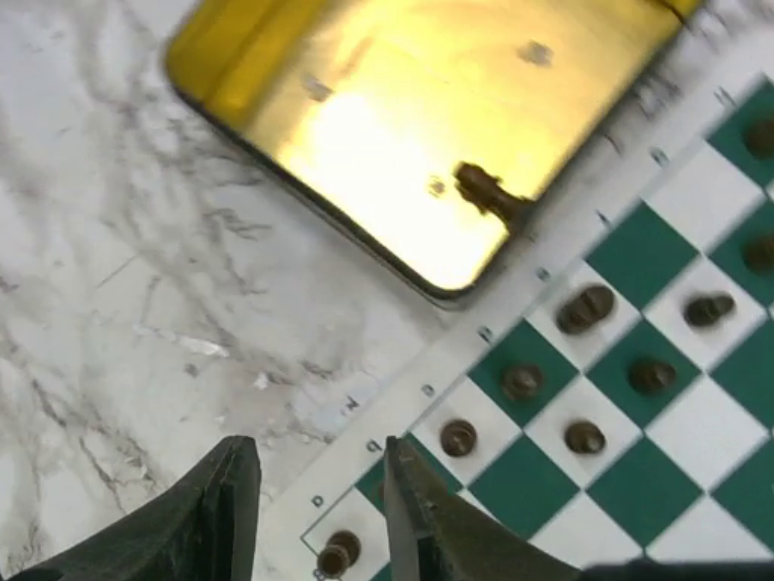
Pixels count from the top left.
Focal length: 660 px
In the approach direction, what's the distance between the fingertips and the dark brown pawn at (340, 553)?
[a] 10 cm
[b] 7 cm
[c] 5 cm
Answer: c
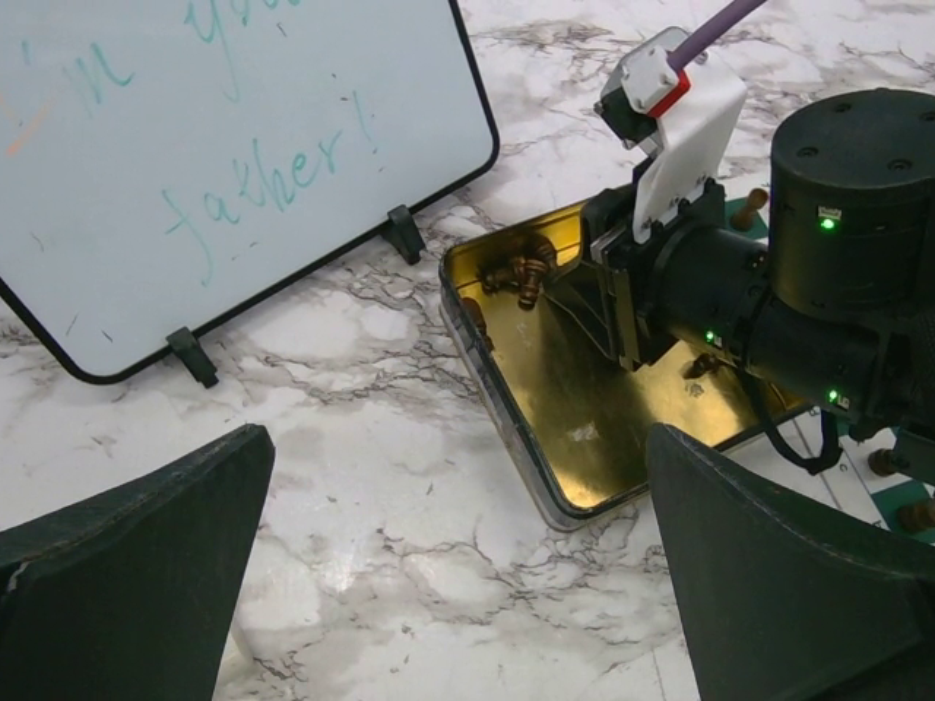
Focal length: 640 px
In the approach direction, what's the distance between the fingertips and the dark brown pawn at (922, 514)?
[a] 16 cm
[b] 2 cm
[c] 8 cm
[d] 4 cm
Answer: c
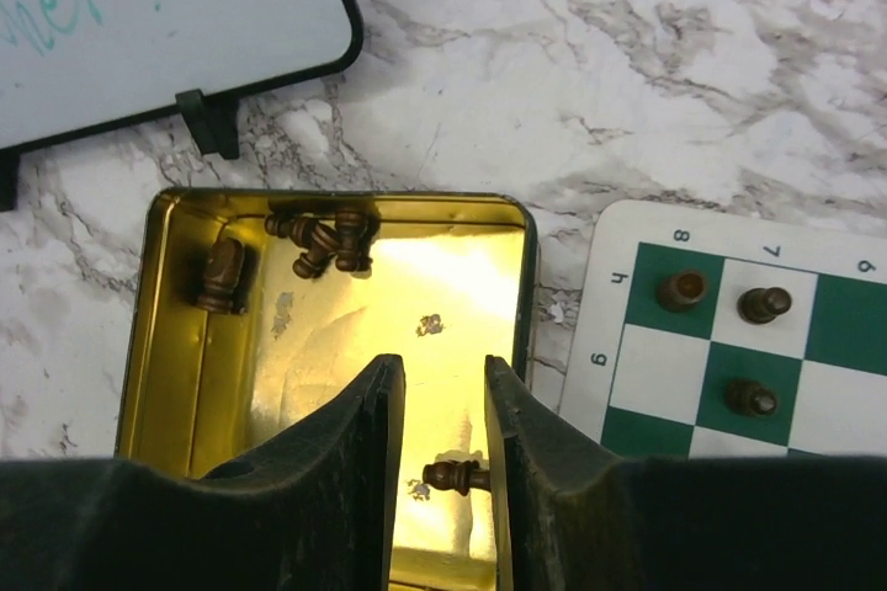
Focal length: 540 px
In the approach direction, what's the distance between the fingertips and the board at (866, 357)?
[a] 2 cm
[b] 18 cm
[c] 8 cm
[d] 4 cm
Answer: d
